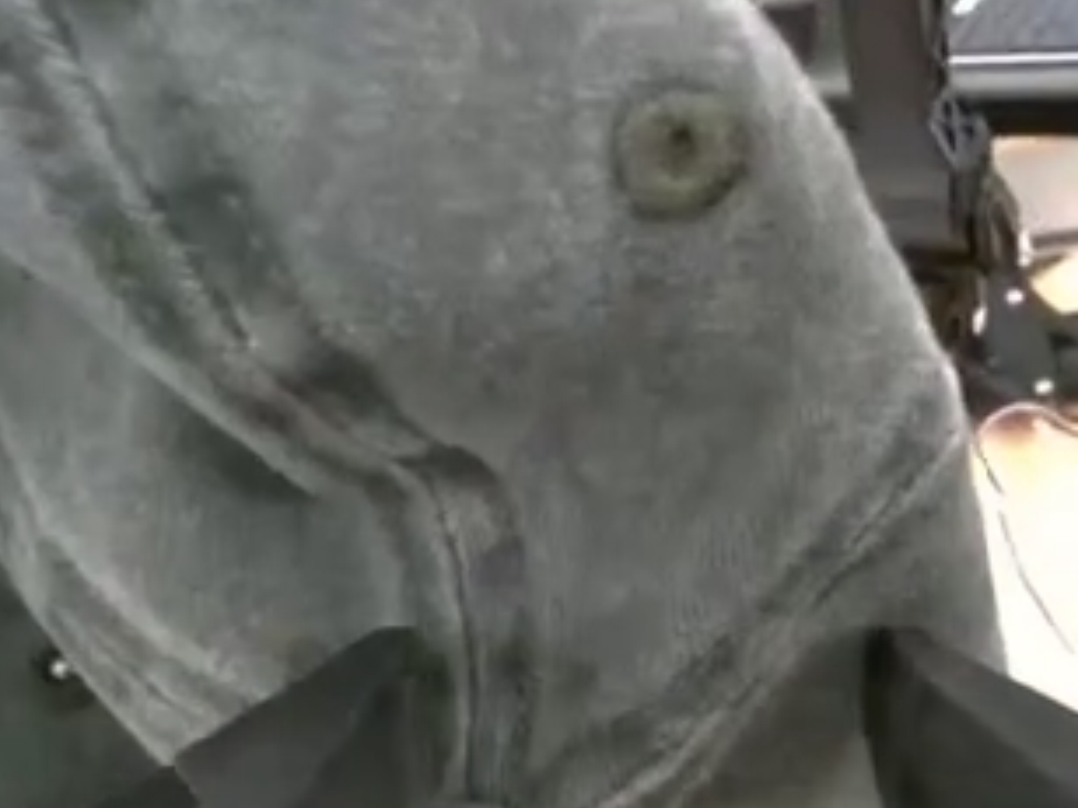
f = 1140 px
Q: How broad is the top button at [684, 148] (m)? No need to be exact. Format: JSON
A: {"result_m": 0.01}
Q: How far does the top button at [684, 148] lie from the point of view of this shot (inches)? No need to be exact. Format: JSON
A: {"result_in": 4}
